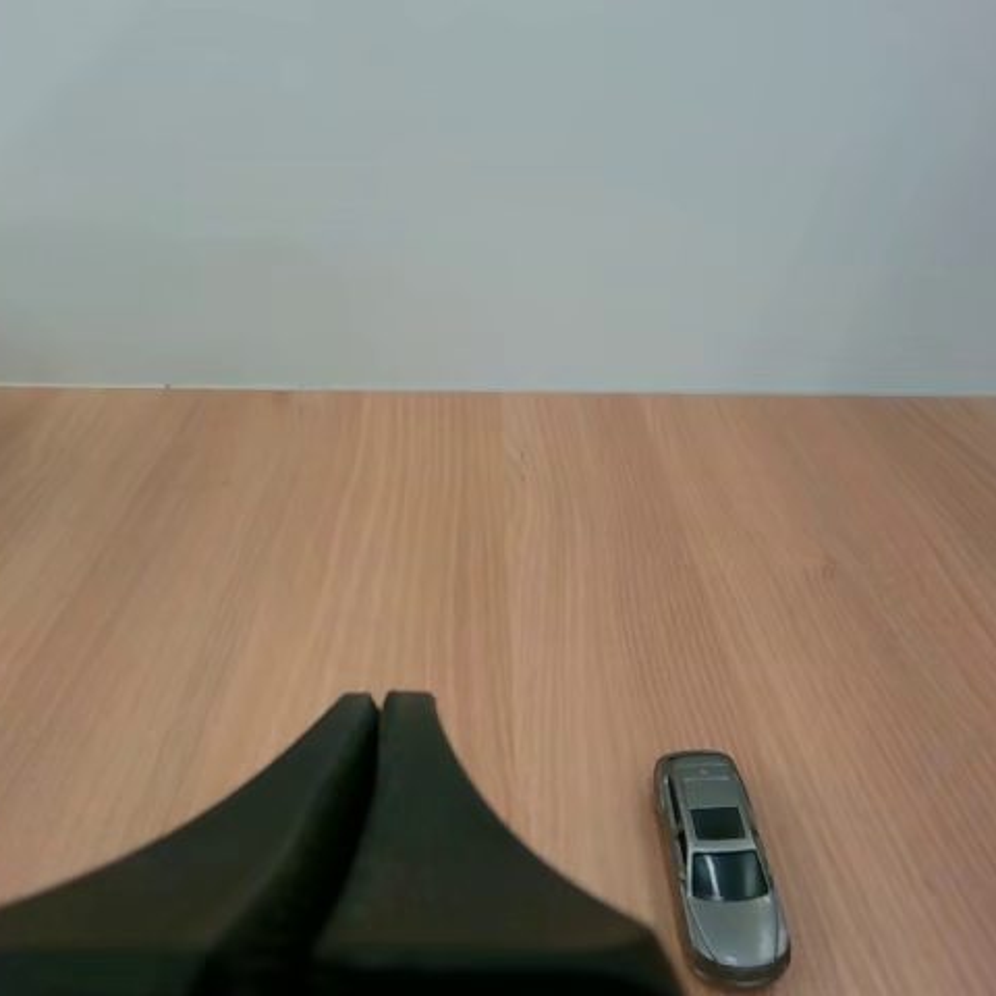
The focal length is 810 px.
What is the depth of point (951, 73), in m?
0.388
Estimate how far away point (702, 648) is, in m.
0.307
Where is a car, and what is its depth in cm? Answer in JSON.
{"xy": [721, 860], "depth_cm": 21.7}
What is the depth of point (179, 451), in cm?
42.1
